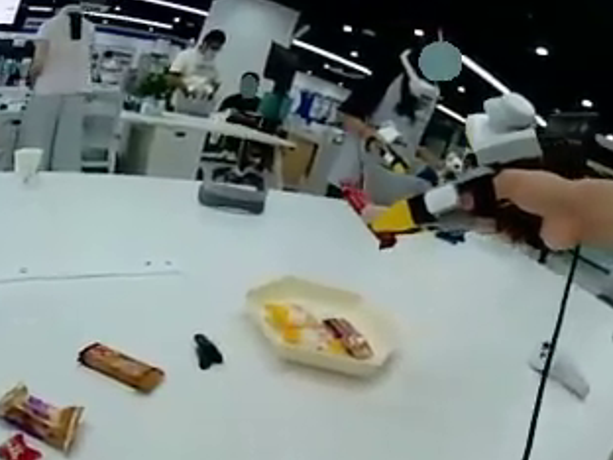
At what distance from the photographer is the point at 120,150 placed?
9.665 feet

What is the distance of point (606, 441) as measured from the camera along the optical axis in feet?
1.429

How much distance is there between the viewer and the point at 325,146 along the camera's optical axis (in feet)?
16.244

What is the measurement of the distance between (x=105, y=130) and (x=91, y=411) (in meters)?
2.593

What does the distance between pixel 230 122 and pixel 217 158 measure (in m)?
0.431

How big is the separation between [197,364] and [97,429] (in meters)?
0.140

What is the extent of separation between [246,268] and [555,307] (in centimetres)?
91.7

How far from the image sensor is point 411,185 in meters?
1.687

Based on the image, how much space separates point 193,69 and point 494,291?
3.787 m

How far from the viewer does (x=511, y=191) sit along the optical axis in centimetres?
34.6

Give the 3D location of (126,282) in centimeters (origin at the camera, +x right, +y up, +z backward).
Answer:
(-24.9, -6.0, -53.6)

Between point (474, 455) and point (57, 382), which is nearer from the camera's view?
point (57, 382)

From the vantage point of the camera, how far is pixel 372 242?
3.535 feet

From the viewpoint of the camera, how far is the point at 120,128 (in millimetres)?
2572

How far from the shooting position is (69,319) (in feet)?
1.373

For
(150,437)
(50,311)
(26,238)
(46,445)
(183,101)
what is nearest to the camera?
(46,445)

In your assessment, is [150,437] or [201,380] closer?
[150,437]

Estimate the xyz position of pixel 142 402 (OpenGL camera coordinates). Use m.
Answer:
(-0.154, -0.145, -0.334)

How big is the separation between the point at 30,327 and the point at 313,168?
469.3 cm

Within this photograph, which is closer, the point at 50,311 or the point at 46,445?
the point at 46,445

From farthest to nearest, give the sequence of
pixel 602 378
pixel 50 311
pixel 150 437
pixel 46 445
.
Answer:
pixel 602 378, pixel 50 311, pixel 150 437, pixel 46 445

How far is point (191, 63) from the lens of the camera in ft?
12.743

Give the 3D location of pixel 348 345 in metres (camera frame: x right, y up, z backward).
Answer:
(0.051, -0.142, -0.502)
